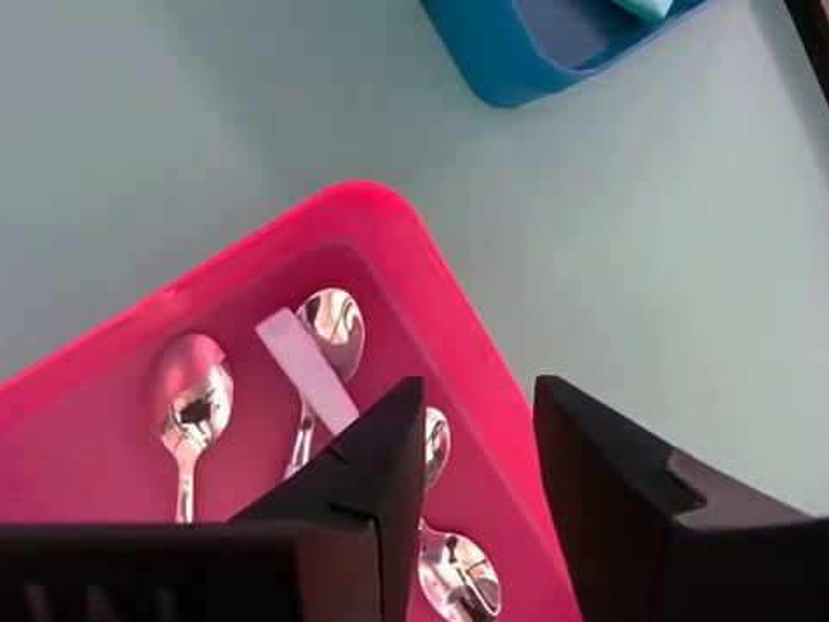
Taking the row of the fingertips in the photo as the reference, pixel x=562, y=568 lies below it.
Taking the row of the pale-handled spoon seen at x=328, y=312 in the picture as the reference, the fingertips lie below it.
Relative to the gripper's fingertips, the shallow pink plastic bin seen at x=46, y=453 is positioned 14.9 centimetres left, 5.8 centimetres down and 7.3 centimetres forward.
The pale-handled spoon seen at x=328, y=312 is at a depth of 21.9 centimetres.
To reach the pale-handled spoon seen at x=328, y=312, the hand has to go left.
